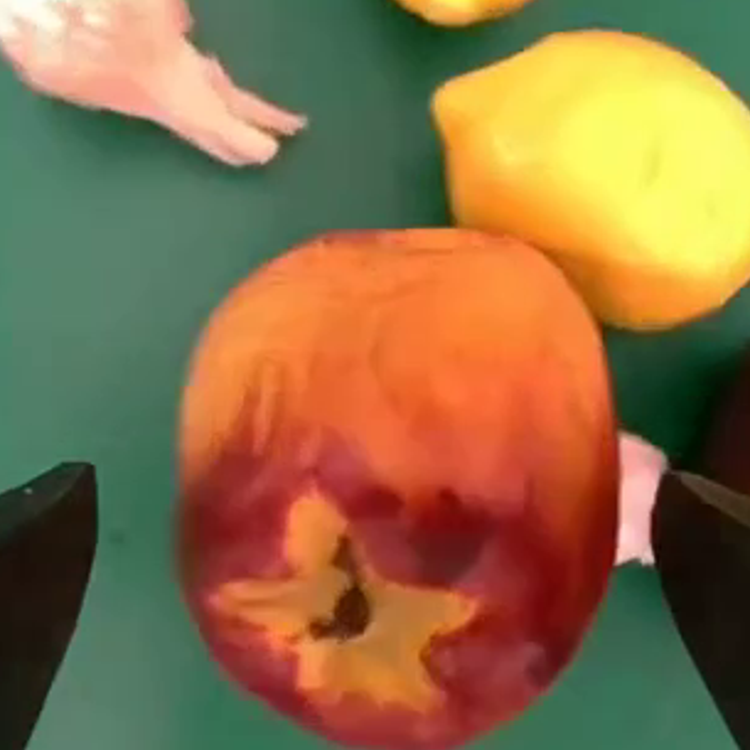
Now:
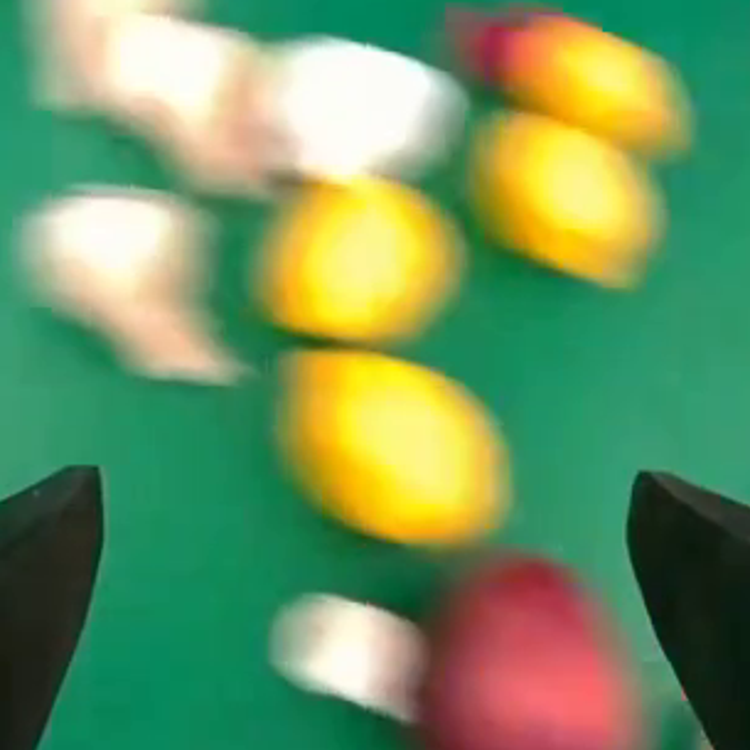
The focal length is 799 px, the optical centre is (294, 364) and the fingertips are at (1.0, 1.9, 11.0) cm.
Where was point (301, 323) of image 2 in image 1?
out of view
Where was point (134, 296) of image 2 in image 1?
[143, 51]
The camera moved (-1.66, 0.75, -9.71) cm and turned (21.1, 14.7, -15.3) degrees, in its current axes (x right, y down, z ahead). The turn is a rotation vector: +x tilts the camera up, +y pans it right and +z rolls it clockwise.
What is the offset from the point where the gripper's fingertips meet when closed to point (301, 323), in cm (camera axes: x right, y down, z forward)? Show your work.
Match in image 1: out of view, so can't triangulate
Depth by eye: about 28.4 cm
Right of the camera = (x - centre x) * depth / focal length = (301 - 294) * 28.4 / 799 = 0.2 cm
Down from the camera = (y - centre y) * depth / focal length = (323 - 364) * 28.4 / 799 = -1.5 cm
From the fingertips = (right, down, depth) - fingertips = (0.2, -1.5, 28.4) - (1.0, 1.9, 11.0) = (-0.8, -3.4, 17.4) cm
Is that point where the fingertips would close? no
